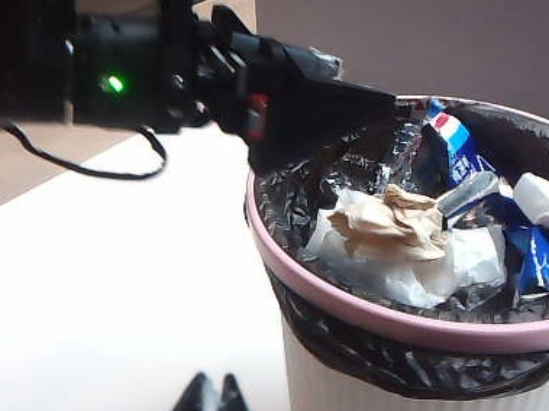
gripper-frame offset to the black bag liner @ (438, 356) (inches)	3.3 to the right / 7.0 down / 5.9 forward
